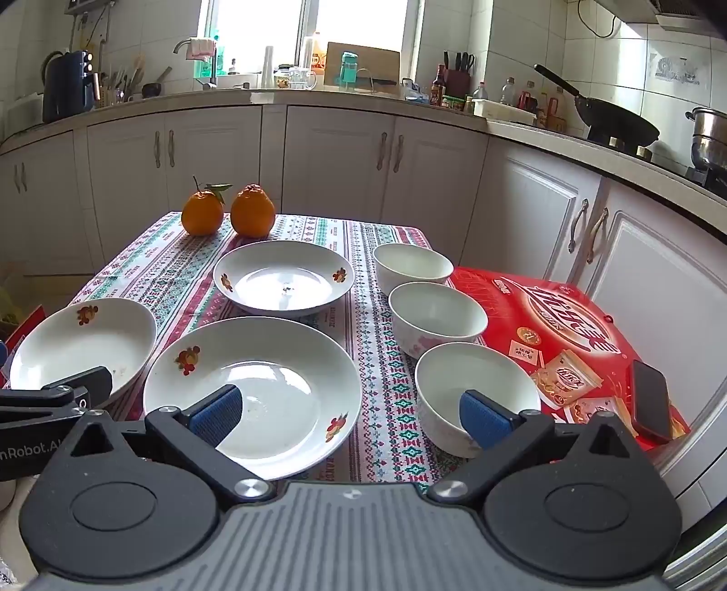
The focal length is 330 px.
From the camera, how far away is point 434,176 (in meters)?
1.18

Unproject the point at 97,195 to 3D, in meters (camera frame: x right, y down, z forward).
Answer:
(-1.044, -0.479, 1.041)

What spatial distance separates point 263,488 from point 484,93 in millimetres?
1584

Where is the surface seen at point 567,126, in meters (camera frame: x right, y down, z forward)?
(1.007, -0.868, 1.171)

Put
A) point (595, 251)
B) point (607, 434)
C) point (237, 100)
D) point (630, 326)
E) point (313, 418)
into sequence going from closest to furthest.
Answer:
point (607, 434) < point (313, 418) < point (630, 326) < point (595, 251) < point (237, 100)

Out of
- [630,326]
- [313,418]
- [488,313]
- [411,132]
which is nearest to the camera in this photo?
[313,418]

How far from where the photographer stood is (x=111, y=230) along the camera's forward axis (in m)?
1.14

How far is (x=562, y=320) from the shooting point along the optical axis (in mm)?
486

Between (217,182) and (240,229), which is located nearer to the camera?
(240,229)

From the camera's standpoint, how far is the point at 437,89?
51.44 inches

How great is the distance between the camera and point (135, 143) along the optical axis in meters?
0.96

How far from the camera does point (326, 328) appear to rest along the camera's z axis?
15.17 inches

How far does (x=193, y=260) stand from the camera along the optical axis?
1.585 ft

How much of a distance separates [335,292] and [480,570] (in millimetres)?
400

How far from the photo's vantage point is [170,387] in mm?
258

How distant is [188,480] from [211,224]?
0.57 m

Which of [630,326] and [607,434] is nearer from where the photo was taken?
[607,434]

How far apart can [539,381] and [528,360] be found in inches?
1.47

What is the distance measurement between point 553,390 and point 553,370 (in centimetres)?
4.0

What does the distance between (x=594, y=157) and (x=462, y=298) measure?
1.849 ft

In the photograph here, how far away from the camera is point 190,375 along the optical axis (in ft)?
0.93

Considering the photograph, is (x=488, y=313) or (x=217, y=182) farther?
(x=217, y=182)

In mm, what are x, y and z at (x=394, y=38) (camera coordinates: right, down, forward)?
(218, -1396, 1304)
